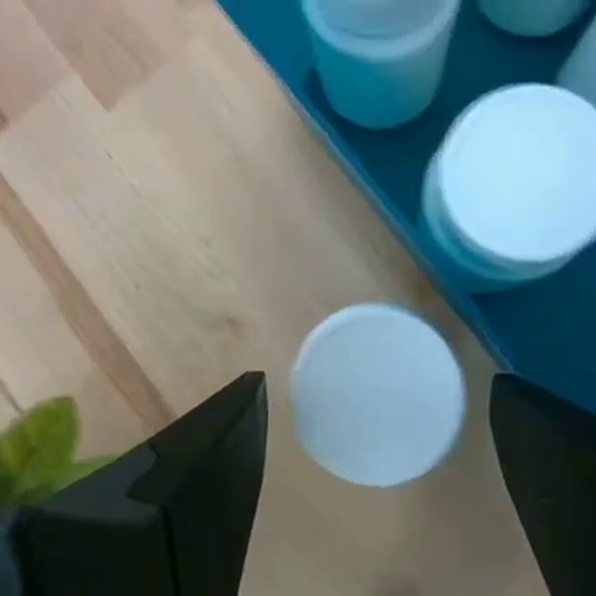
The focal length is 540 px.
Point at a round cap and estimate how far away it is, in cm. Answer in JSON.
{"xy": [378, 378], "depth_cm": 10.2}
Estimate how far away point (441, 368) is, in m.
0.10
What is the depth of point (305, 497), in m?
0.18
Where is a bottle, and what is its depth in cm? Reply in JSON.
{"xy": [381, 38], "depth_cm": 12.3}
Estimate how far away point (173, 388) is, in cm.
18.2
